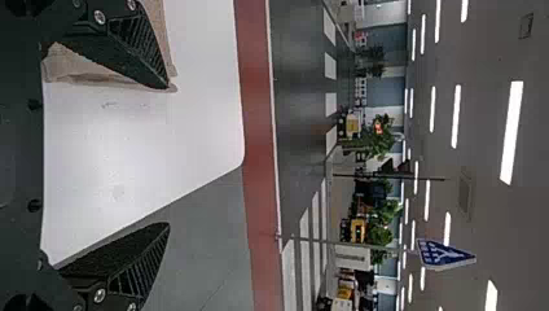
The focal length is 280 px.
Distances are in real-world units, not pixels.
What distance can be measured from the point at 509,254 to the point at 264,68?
3732 millimetres

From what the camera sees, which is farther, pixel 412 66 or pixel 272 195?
pixel 412 66

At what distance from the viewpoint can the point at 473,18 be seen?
495.3 centimetres

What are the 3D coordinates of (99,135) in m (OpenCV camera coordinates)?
(-0.186, -0.020, 0.288)

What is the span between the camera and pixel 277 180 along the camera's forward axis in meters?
3.39

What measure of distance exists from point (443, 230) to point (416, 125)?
535.8 cm

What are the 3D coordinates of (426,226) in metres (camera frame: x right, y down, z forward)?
(4.494, 2.183, 8.492)

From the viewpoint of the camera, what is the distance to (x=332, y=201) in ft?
25.39

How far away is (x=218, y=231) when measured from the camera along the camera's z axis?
6.849 feet

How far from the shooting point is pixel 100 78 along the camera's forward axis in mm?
288

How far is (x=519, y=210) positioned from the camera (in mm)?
3244

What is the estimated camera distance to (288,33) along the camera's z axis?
147.70 inches

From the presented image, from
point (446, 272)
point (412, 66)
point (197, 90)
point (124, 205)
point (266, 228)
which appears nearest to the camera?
point (124, 205)

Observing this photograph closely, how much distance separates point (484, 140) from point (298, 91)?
297.3 cm

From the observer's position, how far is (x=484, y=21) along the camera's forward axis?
173.68 inches

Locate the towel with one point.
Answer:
(159, 31)

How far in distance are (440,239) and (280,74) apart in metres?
5.99

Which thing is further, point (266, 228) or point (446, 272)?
point (446, 272)
